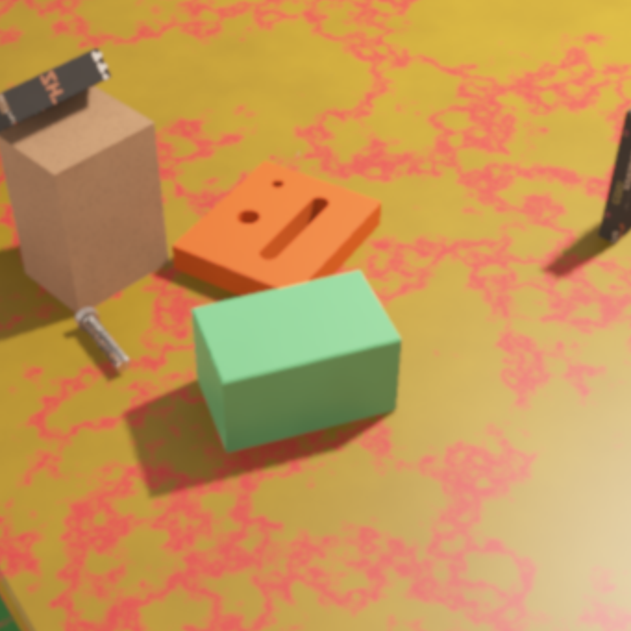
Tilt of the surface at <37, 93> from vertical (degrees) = 36
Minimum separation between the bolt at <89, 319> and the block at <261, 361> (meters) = 0.034
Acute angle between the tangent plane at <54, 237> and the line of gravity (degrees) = 0
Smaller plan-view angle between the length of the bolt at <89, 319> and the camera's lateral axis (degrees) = 56
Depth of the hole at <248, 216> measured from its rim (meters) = 0.008
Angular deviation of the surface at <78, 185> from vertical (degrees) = 0
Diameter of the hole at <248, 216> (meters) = 0.013
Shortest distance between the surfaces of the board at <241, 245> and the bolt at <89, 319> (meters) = 0.058
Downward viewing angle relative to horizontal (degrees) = 42
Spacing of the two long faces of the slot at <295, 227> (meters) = 0.011
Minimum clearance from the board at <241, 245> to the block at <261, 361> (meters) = 0.027
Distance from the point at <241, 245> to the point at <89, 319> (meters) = 0.094
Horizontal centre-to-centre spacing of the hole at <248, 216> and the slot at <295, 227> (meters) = 0.028
